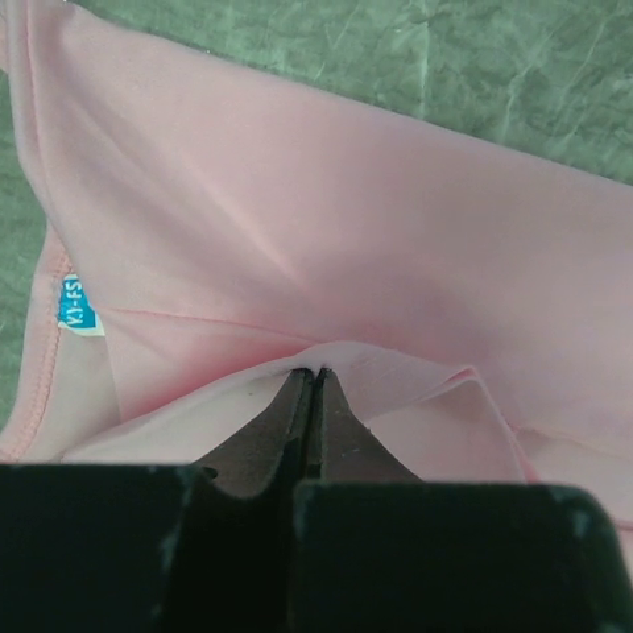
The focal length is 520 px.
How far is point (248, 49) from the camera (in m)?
0.178
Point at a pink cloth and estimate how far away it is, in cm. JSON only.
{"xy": [522, 317], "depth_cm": 21.4}
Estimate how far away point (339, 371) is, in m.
0.203
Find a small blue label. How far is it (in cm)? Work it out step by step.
Location: (78, 317)
Endpoints: (62, 287), (85, 334)
Size in pixels = √((85 - 62)² + (334 - 287)²) = 52 px
True size ≈ 2.0 cm
Depth = focal length · true size / size in pixels = 520 · 2.0 / 52 = 20.0 cm
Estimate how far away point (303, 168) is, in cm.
19.1
